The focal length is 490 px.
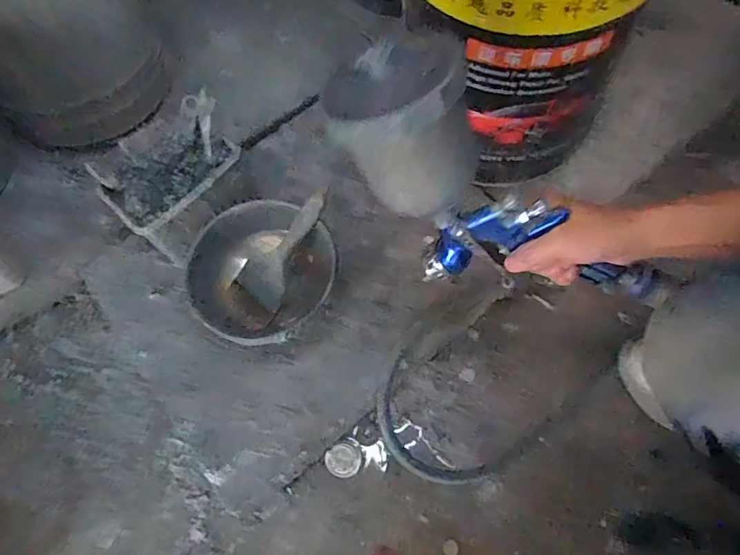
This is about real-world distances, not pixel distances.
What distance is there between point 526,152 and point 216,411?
0.486 meters

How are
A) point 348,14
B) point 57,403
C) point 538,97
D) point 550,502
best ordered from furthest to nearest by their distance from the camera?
1. point 348,14
2. point 57,403
3. point 550,502
4. point 538,97

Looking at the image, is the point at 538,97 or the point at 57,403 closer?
the point at 538,97

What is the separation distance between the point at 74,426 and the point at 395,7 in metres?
0.756

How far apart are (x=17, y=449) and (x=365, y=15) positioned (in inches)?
31.53

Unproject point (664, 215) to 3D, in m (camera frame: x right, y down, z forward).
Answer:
(0.236, -0.050, 0.393)

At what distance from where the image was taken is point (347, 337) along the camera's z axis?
23.71 inches

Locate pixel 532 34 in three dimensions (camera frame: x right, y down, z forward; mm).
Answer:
(145, -217, 438)

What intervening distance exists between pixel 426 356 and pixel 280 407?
19.6cm

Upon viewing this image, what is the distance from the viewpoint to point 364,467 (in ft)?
1.985

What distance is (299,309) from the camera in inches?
23.68

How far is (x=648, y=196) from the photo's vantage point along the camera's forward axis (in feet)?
2.305

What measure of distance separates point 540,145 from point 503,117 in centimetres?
8.3

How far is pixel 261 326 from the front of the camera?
59.0 centimetres

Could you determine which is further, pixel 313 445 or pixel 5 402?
pixel 5 402

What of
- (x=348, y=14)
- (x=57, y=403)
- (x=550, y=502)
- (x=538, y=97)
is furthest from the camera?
(x=348, y=14)

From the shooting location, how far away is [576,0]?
410mm

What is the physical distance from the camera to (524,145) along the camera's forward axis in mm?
591

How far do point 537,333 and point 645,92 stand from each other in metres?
0.403

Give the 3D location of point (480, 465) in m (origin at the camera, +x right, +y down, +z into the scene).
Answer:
(0.135, 0.231, 0.601)

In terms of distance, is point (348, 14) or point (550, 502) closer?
point (550, 502)

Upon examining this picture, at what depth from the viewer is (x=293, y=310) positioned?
1.966ft

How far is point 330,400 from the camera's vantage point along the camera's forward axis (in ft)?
1.890
